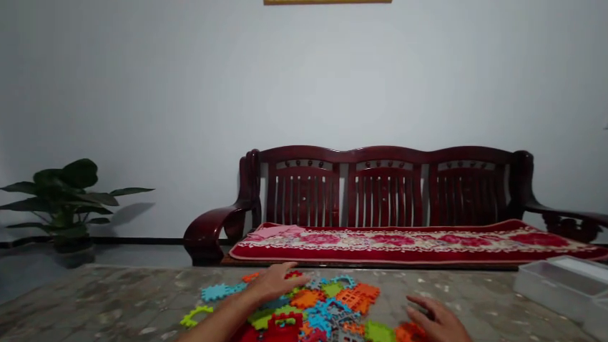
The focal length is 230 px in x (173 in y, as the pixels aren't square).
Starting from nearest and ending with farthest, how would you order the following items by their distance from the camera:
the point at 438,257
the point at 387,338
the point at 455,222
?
1. the point at 387,338
2. the point at 438,257
3. the point at 455,222

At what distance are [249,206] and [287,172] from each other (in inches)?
14.09

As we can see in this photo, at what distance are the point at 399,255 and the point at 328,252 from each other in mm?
289

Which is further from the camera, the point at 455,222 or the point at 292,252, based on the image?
the point at 455,222

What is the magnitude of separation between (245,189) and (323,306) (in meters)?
1.108

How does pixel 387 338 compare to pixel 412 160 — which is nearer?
pixel 387 338

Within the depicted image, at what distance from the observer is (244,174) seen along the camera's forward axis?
1.422 meters

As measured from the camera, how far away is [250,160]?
4.583 feet

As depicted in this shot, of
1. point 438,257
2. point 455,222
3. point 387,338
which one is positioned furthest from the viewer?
point 455,222

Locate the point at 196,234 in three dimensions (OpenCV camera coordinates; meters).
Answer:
(-0.416, 0.327, 0.867)

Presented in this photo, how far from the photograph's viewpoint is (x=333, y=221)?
52.04 inches

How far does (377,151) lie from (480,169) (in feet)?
2.164

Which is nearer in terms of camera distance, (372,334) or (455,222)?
(372,334)

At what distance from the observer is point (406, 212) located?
4.351 feet

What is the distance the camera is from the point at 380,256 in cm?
82.4

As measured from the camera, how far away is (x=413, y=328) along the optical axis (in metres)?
0.341

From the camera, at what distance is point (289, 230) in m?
1.243

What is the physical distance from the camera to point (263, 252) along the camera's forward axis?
0.904 m

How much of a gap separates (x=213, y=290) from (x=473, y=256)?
95.4cm

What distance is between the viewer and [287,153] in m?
1.407

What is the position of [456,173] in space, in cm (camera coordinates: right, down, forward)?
(94.8, 1.7, 134.3)

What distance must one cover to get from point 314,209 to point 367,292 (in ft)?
2.976

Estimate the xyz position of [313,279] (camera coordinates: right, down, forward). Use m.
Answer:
(0.022, 0.345, 0.496)
